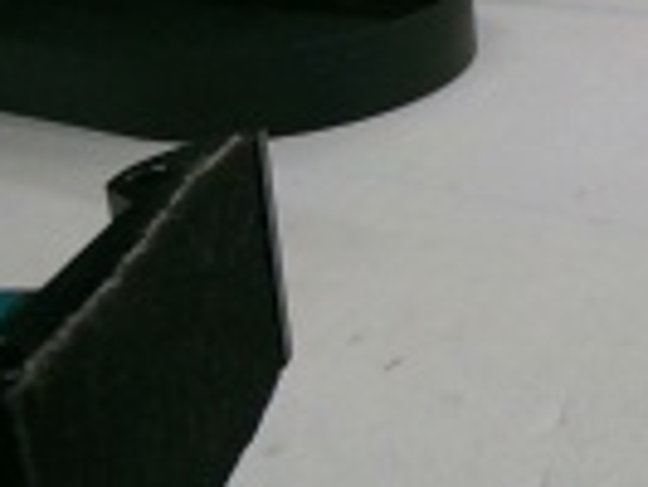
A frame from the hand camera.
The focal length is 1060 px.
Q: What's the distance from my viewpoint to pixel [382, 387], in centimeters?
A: It's 24.4 cm away.
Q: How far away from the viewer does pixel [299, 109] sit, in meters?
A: Maybe 0.373 m.
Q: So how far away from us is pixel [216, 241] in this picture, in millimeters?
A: About 89 mm from the camera.
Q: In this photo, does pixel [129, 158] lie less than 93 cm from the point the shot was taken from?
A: yes
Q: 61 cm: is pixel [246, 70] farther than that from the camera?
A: no
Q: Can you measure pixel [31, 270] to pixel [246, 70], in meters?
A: Best guess: 0.093 m.
